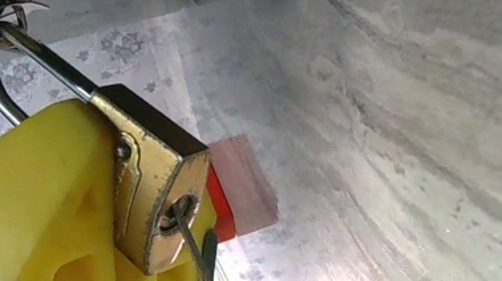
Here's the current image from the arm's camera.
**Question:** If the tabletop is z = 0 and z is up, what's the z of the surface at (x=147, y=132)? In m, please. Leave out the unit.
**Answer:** 0.037

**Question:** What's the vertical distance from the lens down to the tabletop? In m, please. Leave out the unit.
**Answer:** 0.037

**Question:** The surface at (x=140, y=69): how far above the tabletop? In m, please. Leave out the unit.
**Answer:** 0.017

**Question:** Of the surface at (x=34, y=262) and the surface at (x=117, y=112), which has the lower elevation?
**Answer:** surface at (x=117, y=112)

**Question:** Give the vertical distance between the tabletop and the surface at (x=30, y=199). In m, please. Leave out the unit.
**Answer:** 0.060

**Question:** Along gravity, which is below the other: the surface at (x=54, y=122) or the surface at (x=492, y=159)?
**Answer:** surface at (x=492, y=159)

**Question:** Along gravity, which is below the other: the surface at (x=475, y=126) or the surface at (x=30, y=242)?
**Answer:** surface at (x=475, y=126)

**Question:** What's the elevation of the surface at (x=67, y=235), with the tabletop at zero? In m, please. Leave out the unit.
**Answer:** 0.055

